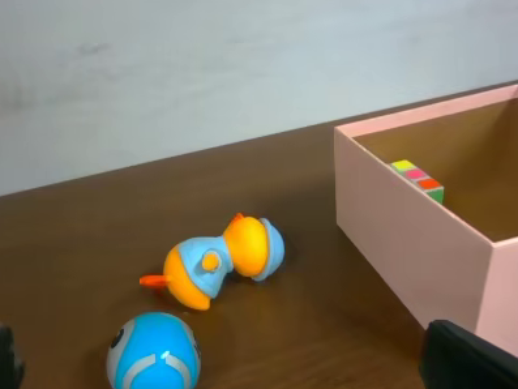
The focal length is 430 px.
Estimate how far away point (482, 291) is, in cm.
22.6
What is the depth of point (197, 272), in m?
0.328
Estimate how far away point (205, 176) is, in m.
0.559
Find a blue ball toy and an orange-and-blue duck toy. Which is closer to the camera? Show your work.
Blue ball toy: pixel (154, 353), depth ≈ 25.0 cm
Orange-and-blue duck toy: pixel (244, 252), depth ≈ 34.6 cm
Depths: 25.0 < 34.6
Closer to the camera: blue ball toy
